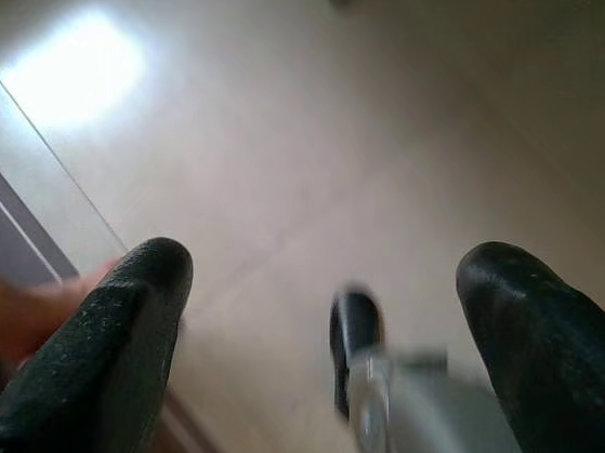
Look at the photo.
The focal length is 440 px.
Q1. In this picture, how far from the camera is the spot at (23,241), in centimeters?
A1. Approx. 62.3 centimeters

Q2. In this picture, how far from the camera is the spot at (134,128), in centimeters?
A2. Approx. 64.8 centimeters

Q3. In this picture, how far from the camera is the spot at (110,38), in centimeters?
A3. Approx. 67.1 centimeters

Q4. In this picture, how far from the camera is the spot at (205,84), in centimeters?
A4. Approx. 66.2 centimeters

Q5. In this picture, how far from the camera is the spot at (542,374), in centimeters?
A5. Approx. 6.8 centimeters

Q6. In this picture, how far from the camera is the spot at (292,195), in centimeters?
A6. Approx. 64.4 centimeters

